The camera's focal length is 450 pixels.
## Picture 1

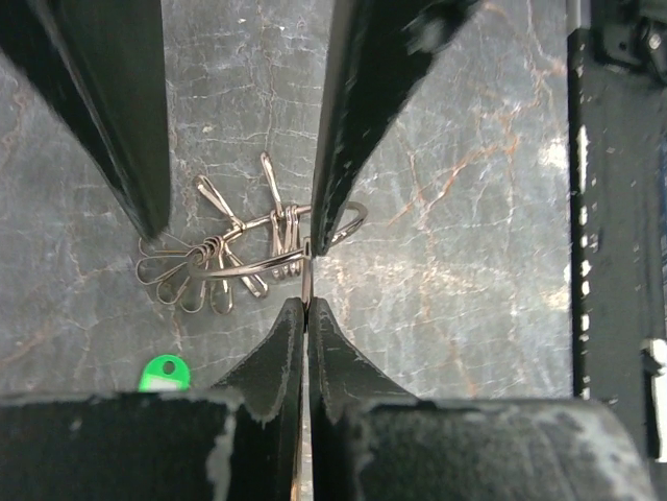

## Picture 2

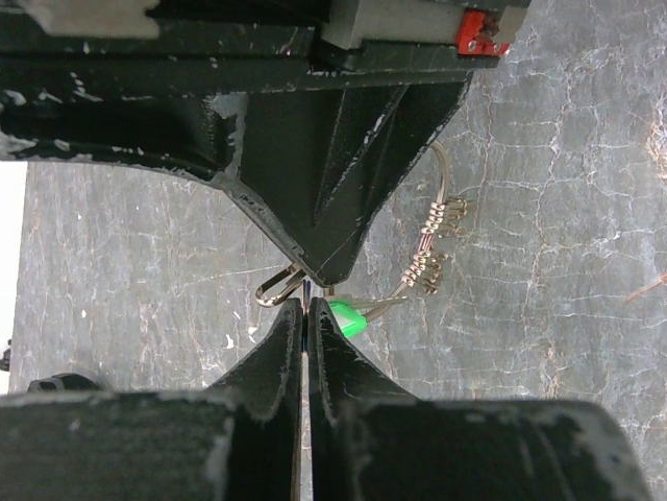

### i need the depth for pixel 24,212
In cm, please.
Roughly 50.4 cm

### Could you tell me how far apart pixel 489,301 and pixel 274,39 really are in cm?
Roughly 20.5 cm

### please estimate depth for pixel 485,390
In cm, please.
Roughly 24.1 cm

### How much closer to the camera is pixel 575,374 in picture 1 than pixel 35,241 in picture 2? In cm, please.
22.6 cm

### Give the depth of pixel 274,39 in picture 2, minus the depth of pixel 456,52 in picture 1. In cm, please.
-22.7 cm

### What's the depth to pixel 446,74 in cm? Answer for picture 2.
Roughly 9.1 cm

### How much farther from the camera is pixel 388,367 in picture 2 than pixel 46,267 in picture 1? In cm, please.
5.8 cm

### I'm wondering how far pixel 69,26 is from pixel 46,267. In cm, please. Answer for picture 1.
Roughly 17.6 cm

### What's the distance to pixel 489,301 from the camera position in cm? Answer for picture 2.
Roughly 24.0 cm

